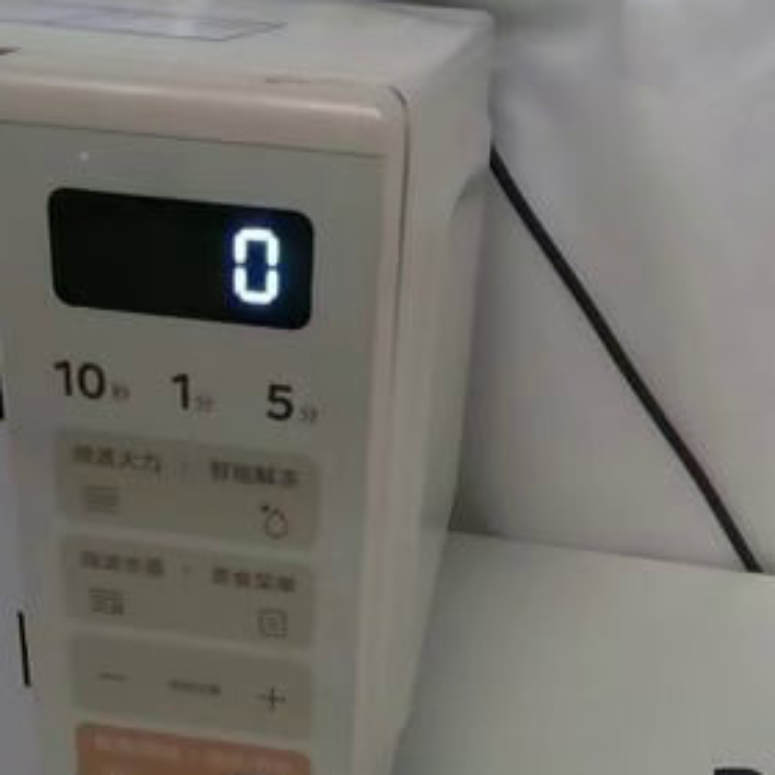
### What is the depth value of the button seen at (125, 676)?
The button seen at (125, 676) has a depth from the camera of 26.3 cm.

